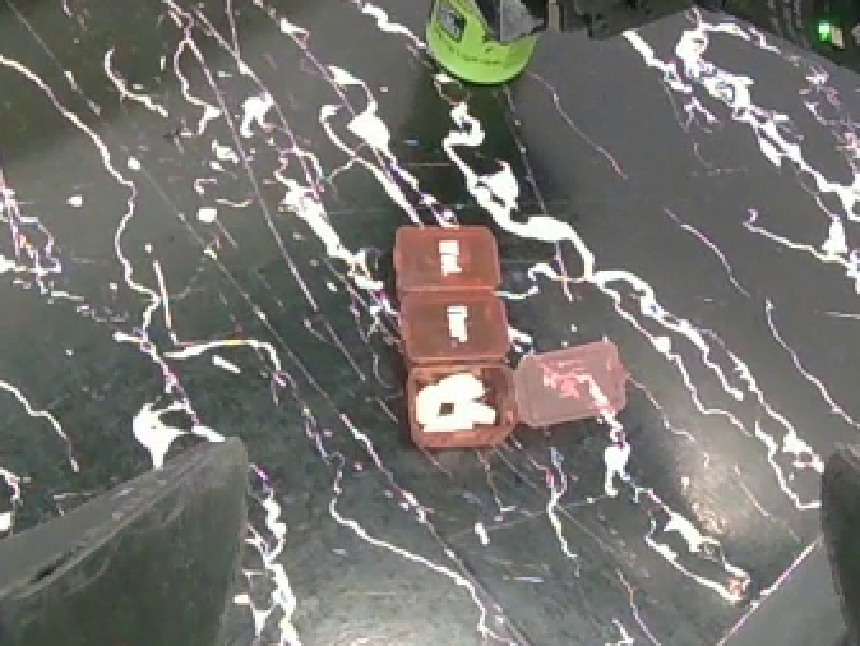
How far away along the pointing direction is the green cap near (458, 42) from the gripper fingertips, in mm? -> 291
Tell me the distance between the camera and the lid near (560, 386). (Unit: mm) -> 392
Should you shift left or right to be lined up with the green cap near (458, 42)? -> left
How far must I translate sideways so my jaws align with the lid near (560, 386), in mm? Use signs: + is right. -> 7
